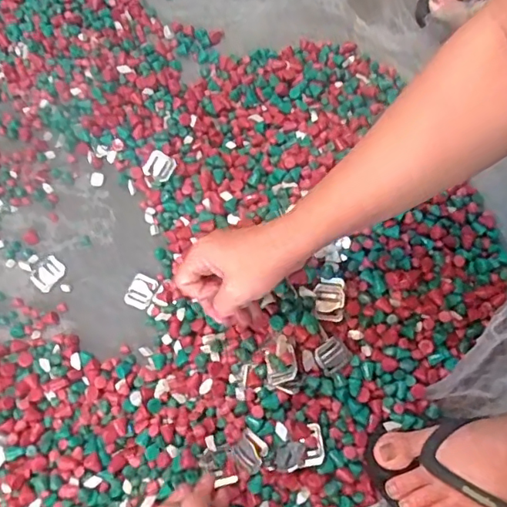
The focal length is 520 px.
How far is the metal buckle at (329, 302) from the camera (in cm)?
50.8
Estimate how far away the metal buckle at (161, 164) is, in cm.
59.5
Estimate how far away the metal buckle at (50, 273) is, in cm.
57.5
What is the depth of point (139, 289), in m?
0.563
